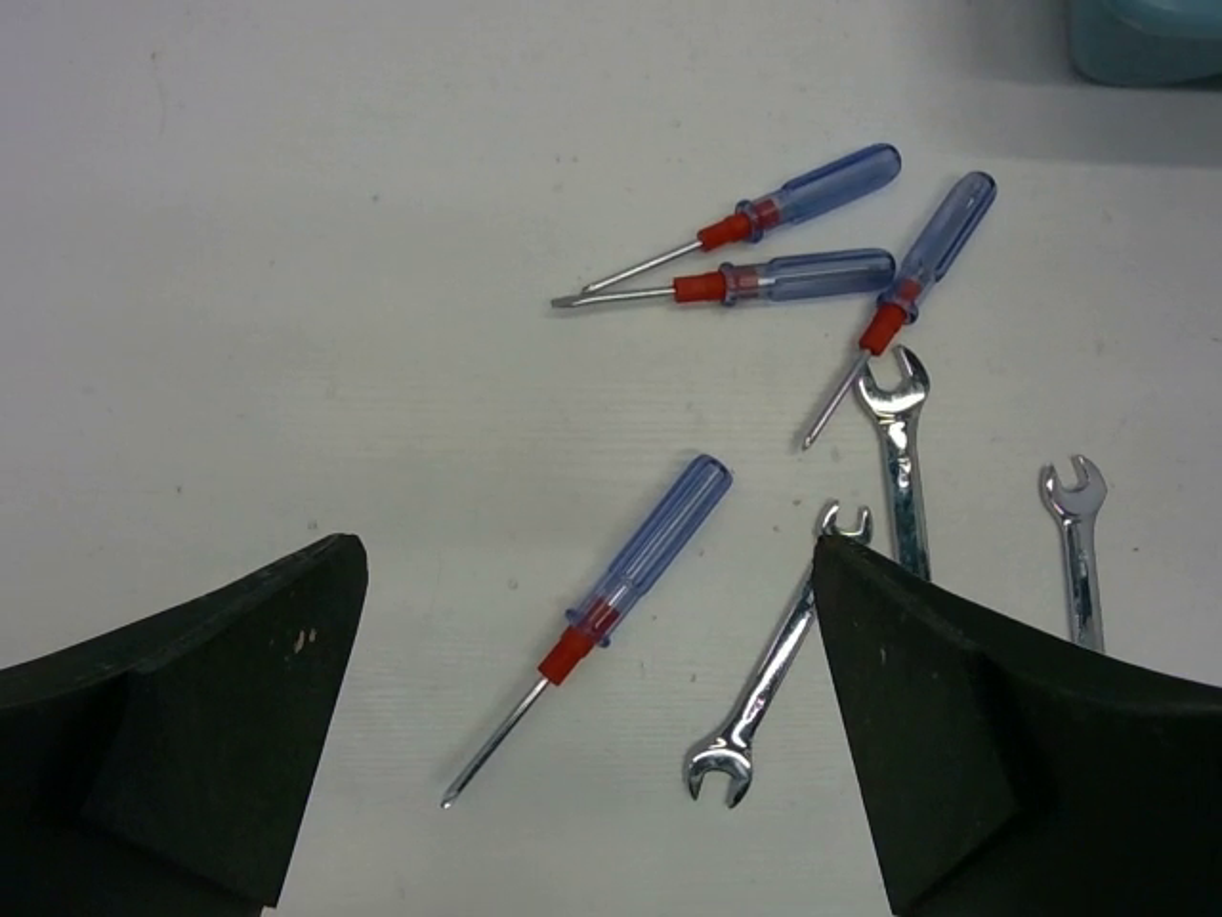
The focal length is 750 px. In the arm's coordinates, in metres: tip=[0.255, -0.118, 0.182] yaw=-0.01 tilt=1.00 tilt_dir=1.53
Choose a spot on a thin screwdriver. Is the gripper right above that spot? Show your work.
Thin screwdriver: at (951, 224)
Going straight down, the gripper lands at: (580, 554)
Offset right in the picture ~ 0.171 m
Offset up in the picture ~ 0.152 m
Picture right, in the arm's axes = (cos(yaw), sin(yaw)) = (cos(-0.01), sin(-0.01)) = (1.000, -0.010)
Picture up, in the arm's axes = (-sin(yaw), cos(yaw)) = (0.010, 1.000)
Move = offset right * picture right + offset up * picture up = 0.171 * (1.000, -0.010) + 0.152 * (0.010, 1.000) = (0.173, 0.150) m
New position = tip + move = (0.255, -0.118) + (0.173, 0.150) = (0.428, 0.032) m
Distance to move = sqrt(0.173**2 + 0.150**2) = 0.229 m
Lined up (within 0.02 m)? 0.229 >= 0.02, so no
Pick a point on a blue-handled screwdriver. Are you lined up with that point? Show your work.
Blue-handled screwdriver: at (860, 172)
Going straight down, the gripper lands at: (580, 554)
Offset right in the picture ~ 0.128 m
Offset up in the picture ~ 0.175 m
Picture right, in the arm's axes = (cos(yaw), sin(yaw)) = (cos(-0.01), sin(-0.01)) = (1.000, -0.010)
Picture up, in the arm's axes = (-sin(yaw), cos(yaw)) = (0.010, 1.000)
Move = offset right * picture right + offset up * picture up = 0.128 * (1.000, -0.010) + 0.175 * (0.010, 1.000) = (0.130, 0.174) m
New position = tip + move = (0.255, -0.118) + (0.130, 0.174) = (0.385, 0.056) m
Distance to move = sqrt(0.130**2 + 0.174**2) = 0.217 m
Lined up (within 0.02 m)? 0.217 >= 0.02, so no
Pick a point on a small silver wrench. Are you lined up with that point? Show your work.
Small silver wrench: at (722, 749)
Going straight down, the gripper lands at: (580, 554)
Offset right in the picture ~ 0.063 m
Offset up in the picture ~ -0.086 m
Picture right, in the arm's axes = (cos(yaw), sin(yaw)) = (cos(-0.01), sin(-0.01)) = (1.000, -0.010)
Picture up, in the arm's axes = (-sin(yaw), cos(yaw)) = (0.010, 1.000)
Move = offset right * picture right + offset up * picture up = 0.063 * (1.000, -0.010) + (-0.086) * (0.010, 1.000) = (0.062, -0.087) m
New position = tip + move = (0.255, -0.118) + (0.062, -0.087) = (0.317, -0.205) m
Distance to move = sqrt(0.062**2 + (-0.087)**2) = 0.107 m
Lined up (within 0.02 m)? 0.107 >= 0.02, so no
